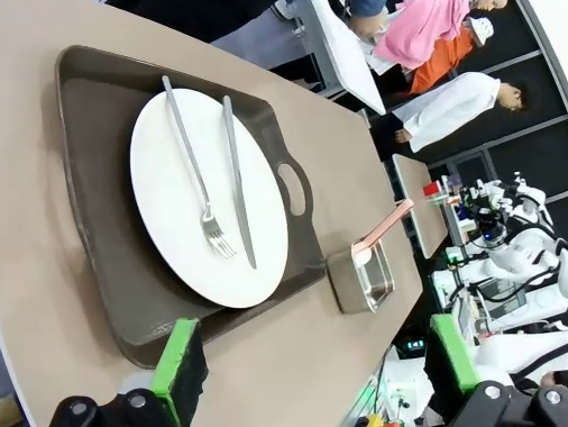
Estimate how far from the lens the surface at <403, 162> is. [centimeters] Roughly 231.2 cm from the viewpoint.
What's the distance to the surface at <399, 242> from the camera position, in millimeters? 1147 mm, roughly.
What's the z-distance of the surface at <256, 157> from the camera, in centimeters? Looks like 55.1 cm.
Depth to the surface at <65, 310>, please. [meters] Somewhere near 0.273 m.
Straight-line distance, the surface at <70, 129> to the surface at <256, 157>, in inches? About 10.8 in.
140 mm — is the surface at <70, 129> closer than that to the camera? No
